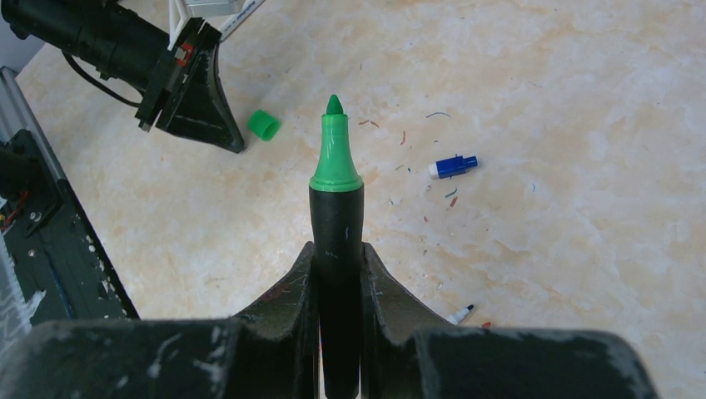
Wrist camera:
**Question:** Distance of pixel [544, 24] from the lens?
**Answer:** ~12.7 inches

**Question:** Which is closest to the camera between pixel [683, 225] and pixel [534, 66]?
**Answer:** pixel [683, 225]

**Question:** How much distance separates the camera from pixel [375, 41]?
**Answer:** ~15.2 inches

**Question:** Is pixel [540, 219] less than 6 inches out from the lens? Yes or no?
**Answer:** no

